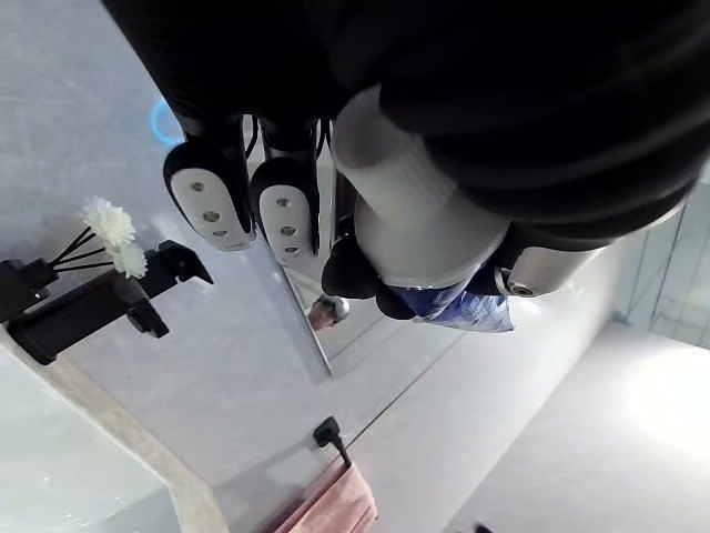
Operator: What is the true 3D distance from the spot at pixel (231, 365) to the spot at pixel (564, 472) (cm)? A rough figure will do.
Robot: Around 118 centimetres.
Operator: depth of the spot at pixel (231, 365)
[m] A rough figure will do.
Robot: Around 0.58 metres.
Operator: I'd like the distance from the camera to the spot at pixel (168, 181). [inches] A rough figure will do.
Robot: Around 4 inches.
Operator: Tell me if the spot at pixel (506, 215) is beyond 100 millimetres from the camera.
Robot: No.
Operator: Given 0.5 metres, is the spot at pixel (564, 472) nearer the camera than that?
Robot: No.
